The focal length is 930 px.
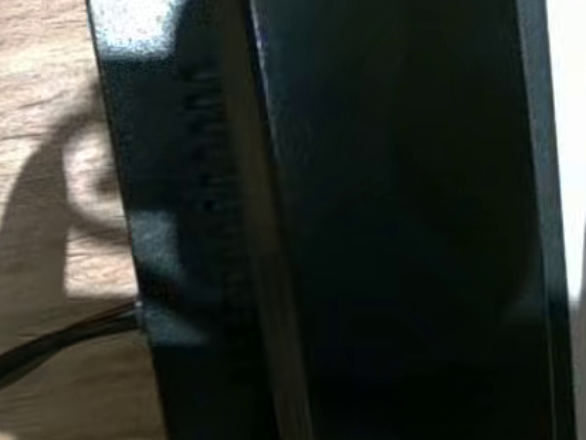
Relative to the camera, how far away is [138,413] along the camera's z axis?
19.8 centimetres

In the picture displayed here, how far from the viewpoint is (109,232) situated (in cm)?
19.4

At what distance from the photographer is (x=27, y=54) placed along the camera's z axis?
18.7cm

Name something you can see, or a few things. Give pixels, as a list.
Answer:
- phone handset (371, 180)

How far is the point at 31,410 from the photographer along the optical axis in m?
0.198

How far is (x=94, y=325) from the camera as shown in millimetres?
195
